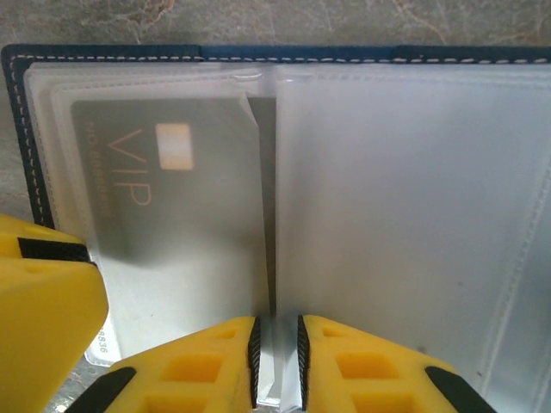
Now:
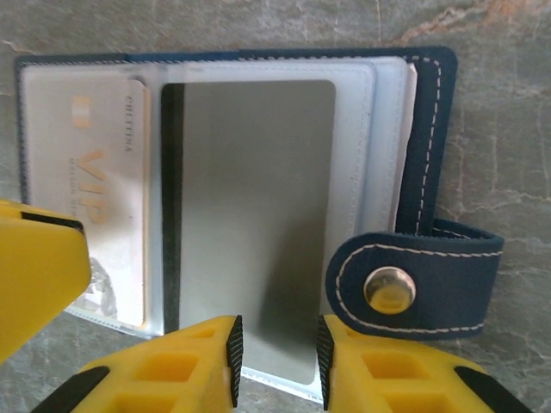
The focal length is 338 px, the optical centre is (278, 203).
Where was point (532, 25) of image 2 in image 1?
out of view
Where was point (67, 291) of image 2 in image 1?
moved
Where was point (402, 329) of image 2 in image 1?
moved
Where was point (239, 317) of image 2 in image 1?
on the gripper
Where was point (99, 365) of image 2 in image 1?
on the gripper
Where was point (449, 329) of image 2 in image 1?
moved
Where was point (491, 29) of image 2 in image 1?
out of view
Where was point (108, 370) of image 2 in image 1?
on the gripper
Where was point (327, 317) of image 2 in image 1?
on the gripper
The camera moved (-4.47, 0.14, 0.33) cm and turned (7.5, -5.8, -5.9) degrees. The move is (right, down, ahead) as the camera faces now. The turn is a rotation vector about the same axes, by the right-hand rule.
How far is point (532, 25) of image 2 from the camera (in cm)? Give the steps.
In image 1: out of view, so can't triangulate
Depth ≈ 7.5 cm
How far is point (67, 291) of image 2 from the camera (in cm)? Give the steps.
In image 1: it moved, so can't triangulate
Depth ≈ 7.8 cm
